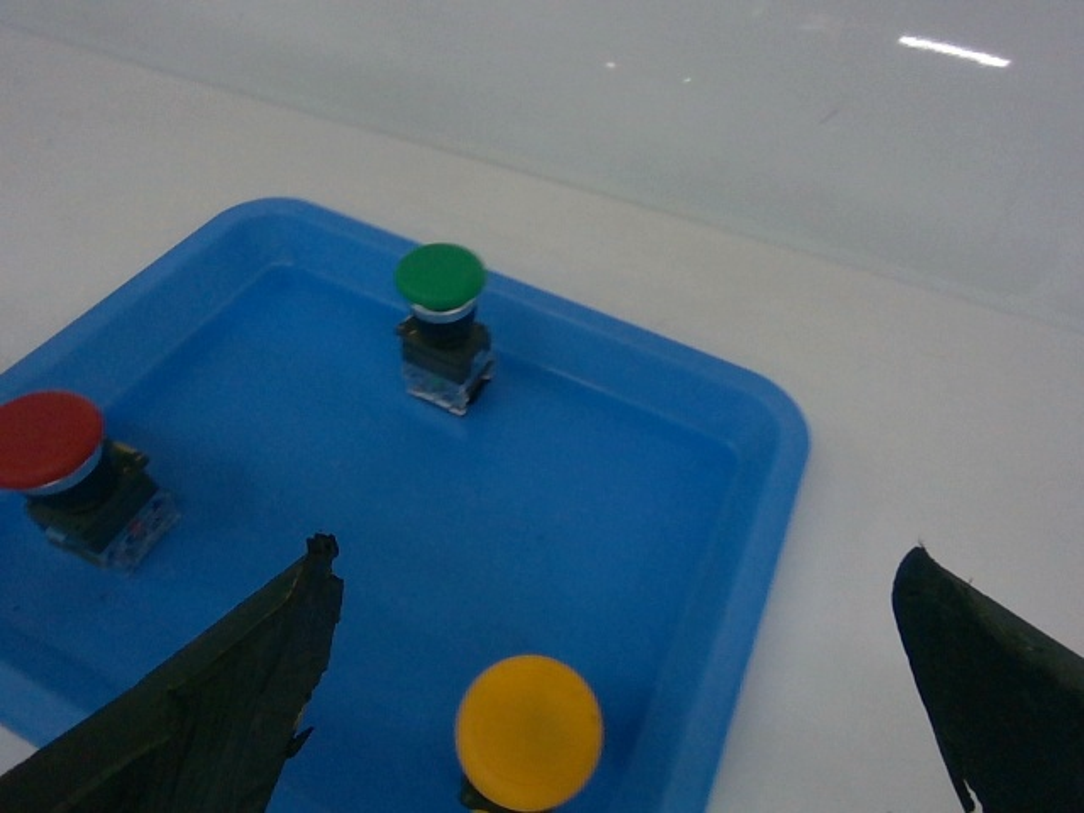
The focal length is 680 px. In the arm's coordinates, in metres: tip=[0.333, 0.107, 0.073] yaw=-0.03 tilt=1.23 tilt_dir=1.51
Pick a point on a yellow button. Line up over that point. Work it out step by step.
Yellow button: at (527, 732)
Spot straight below the gripper: (559, 755)
Error right in the picture ~ -0.008 m
Error up in the picture ~ 0.005 m
Picture right, in the arm's axes = (cos(yaw), sin(yaw)) = (cos(-0.03), sin(-0.03)) = (1.000, -0.030)
Picture up, in the arm's axes = (-sin(yaw), cos(yaw)) = (0.030, 1.000)
Move = error right * picture right + error up * picture up = -0.008 * (1.000, -0.030) + 0.005 * (0.030, 1.000) = (-0.008, 0.005) m
Target = tip + move = (0.333, 0.107) + (-0.008, 0.005) = (0.325, 0.112) m
Length of the move = sqrt((-0.008)**2 + 0.005**2) = 0.009 m
Lined up before moving (within 0.02 m)? 0.009 < 0.02, so yes
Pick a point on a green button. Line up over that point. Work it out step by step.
Green button: at (439, 278)
Spot straight below the gripper: (559, 755)
Error right in the picture ~ -0.052 m
Error up in the picture ~ 0.178 m
Picture right, in the arm's axes = (cos(yaw), sin(yaw)) = (cos(-0.03), sin(-0.03)) = (1.000, -0.030)
Picture up, in the arm's axes = (-sin(yaw), cos(yaw)) = (0.030, 1.000)
Move = error right * picture right + error up * picture up = -0.052 * (1.000, -0.030) + 0.178 * (0.030, 1.000) = (-0.047, 0.180) m
Target = tip + move = (0.333, 0.107) + (-0.047, 0.180) = (0.286, 0.287) m
Length of the move = sqrt((-0.047)**2 + 0.180**2) = 0.186 m
Lined up before moving (within 0.02 m)? 0.186 >= 0.02, so no
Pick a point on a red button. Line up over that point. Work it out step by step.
Red button: at (49, 442)
Spot straight below the gripper: (559, 755)
Error right in the picture ~ -0.170 m
Error up in the picture ~ 0.088 m
Picture right, in the arm's axes = (cos(yaw), sin(yaw)) = (cos(-0.03), sin(-0.03)) = (1.000, -0.030)
Picture up, in the arm's axes = (-sin(yaw), cos(yaw)) = (0.030, 1.000)
Move = error right * picture right + error up * picture up = -0.170 * (1.000, -0.030) + 0.088 * (0.030, 1.000) = (-0.167, 0.093) m
Target = tip + move = (0.333, 0.107) + (-0.167, 0.093) = (0.166, 0.200) m
Length of the move = sqrt((-0.167)**2 + 0.093**2) = 0.191 m
Lined up before moving (within 0.02 m)? 0.191 >= 0.02, so no
